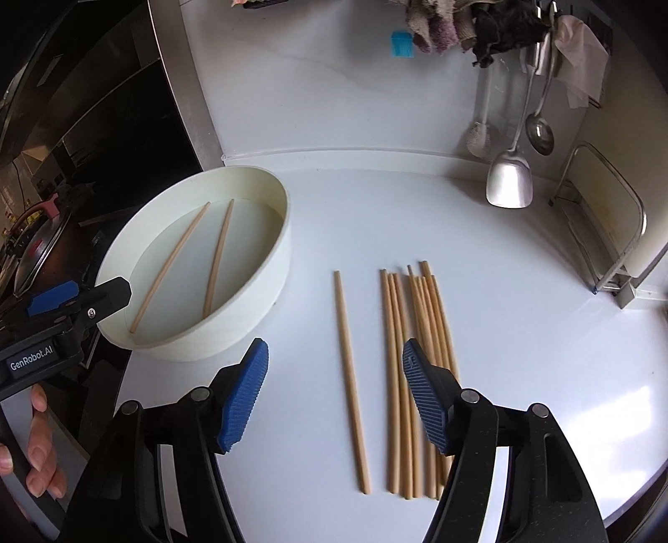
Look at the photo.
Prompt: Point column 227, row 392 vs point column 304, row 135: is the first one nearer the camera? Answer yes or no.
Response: Yes.

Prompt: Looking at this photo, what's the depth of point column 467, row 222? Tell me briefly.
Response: Roughly 337 millimeters from the viewpoint.

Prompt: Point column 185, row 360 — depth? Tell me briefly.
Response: It's about 235 millimeters away.

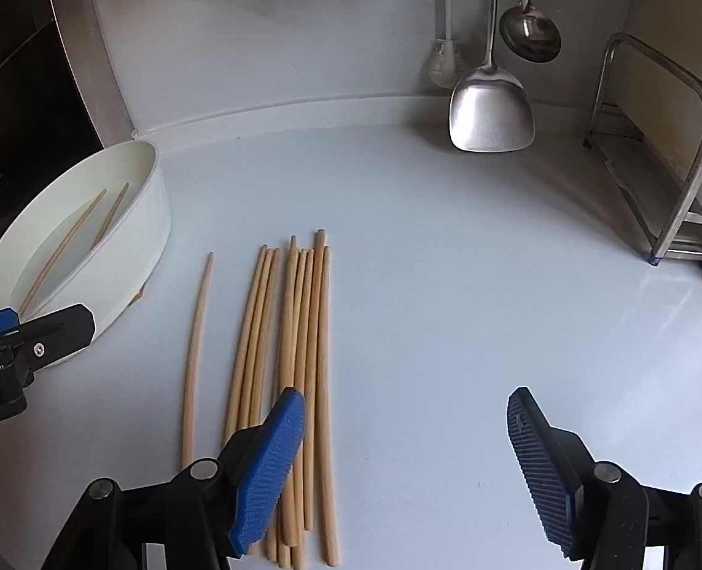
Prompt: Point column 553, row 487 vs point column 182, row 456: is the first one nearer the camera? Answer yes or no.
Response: Yes.

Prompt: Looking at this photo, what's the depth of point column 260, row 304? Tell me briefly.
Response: Roughly 286 millimeters from the viewpoint.

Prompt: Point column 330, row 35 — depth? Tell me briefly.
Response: It's about 388 millimeters away.

